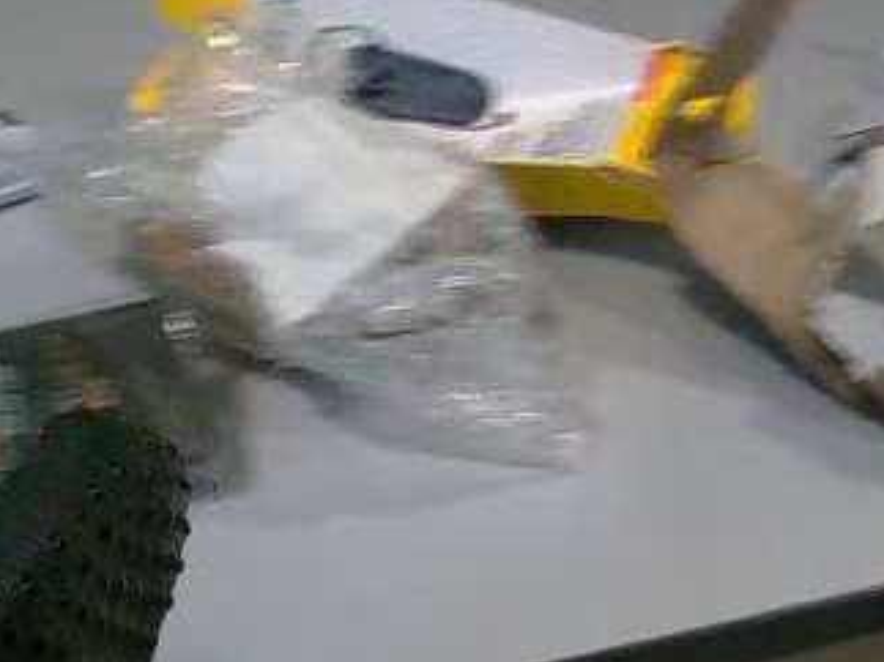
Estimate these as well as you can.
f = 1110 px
open gripper how much for the plastic wrapper near (346, 247)?
Answer: ~0.071 meters
Determine the length of the plastic wrapper near (346, 247).
Answer: ~0.133 meters
